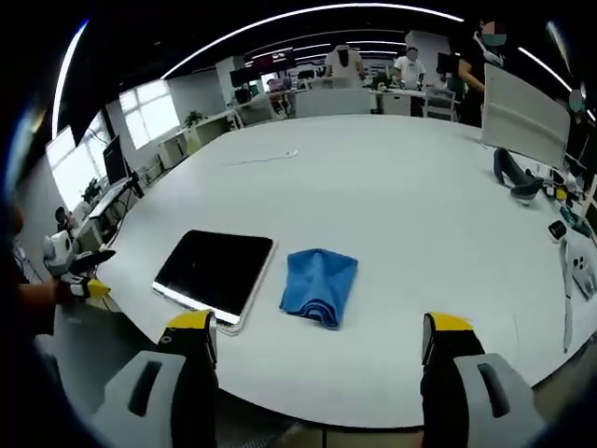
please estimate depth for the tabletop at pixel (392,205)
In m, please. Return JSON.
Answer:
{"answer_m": 0.35}
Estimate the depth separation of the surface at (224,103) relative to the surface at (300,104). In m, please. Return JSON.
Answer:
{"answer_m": 3.58}
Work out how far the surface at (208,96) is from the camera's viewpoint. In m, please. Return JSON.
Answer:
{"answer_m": 4.18}
